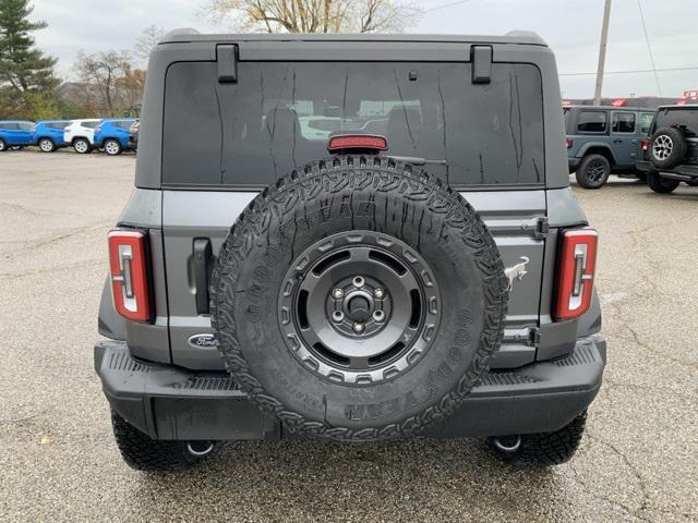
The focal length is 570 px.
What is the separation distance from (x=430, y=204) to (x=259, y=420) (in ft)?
3.36

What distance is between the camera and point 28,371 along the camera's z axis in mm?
3854

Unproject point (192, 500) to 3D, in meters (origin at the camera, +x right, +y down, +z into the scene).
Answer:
(-0.70, 1.07, 2.54)

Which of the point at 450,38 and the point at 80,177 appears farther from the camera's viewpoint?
the point at 80,177

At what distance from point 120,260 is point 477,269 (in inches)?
51.0

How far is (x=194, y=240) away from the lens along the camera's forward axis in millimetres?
2074

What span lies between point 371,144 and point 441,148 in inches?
15.1

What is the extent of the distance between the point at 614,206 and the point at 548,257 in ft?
33.2

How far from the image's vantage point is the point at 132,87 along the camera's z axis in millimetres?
49656

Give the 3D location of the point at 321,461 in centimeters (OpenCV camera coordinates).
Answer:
(-14, 100, 283)

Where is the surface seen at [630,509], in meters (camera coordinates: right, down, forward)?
(1.23, 1.09, 2.49)

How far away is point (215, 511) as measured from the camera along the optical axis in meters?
2.47

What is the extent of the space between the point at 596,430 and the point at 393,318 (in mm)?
1860

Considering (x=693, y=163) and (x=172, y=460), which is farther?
(x=693, y=163)

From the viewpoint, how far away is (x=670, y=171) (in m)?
11.4

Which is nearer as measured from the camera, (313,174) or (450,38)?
(313,174)

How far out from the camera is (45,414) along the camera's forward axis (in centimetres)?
328

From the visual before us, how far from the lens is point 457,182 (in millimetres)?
2164

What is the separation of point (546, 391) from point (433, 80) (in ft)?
4.13

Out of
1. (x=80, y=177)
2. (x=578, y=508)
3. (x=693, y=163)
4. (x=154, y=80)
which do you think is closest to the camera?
(x=154, y=80)

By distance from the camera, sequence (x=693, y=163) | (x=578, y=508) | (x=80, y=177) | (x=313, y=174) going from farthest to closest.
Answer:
(x=80, y=177)
(x=693, y=163)
(x=578, y=508)
(x=313, y=174)

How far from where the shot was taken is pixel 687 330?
4.68m

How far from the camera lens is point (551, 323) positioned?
88.4 inches
